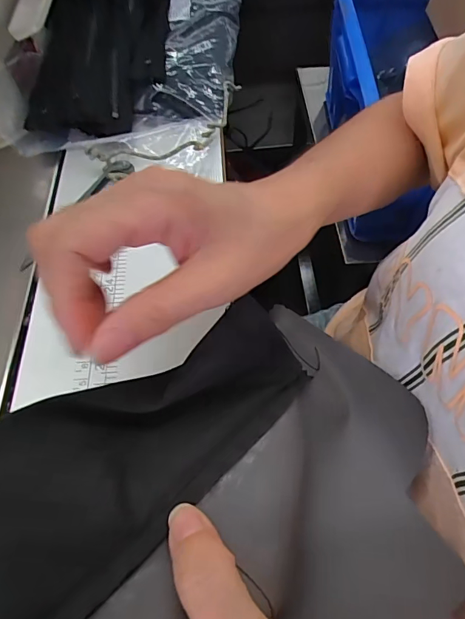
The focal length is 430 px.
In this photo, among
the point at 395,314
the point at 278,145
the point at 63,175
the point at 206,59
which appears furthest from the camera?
the point at 278,145

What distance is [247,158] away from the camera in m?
0.984

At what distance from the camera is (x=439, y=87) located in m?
0.260

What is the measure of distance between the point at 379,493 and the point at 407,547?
0.079 ft

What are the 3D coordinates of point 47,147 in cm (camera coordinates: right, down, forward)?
(-13.4, -11.8, 31.9)

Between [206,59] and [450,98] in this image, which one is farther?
[206,59]

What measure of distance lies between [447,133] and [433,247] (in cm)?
12.4

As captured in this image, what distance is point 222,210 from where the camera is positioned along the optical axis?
0.552 ft

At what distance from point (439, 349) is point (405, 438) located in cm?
5.5

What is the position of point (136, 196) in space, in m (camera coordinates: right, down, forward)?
(-0.034, -0.040, 0.154)

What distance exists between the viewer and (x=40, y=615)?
142 mm

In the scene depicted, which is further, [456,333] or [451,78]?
[451,78]

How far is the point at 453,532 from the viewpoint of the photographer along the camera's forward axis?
20.4 cm

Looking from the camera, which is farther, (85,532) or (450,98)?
(450,98)

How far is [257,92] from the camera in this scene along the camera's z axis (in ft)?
3.626

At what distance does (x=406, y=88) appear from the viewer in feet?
0.877

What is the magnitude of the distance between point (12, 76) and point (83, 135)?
71mm

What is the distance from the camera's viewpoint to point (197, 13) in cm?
37.4

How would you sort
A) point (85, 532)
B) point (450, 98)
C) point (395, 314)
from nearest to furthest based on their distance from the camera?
point (85, 532), point (395, 314), point (450, 98)

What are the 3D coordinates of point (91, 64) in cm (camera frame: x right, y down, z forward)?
(-11.6, -20.4, 35.5)

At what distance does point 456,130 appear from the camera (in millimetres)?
259

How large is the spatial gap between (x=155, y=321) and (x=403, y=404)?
14.2 centimetres

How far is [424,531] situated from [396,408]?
0.185ft
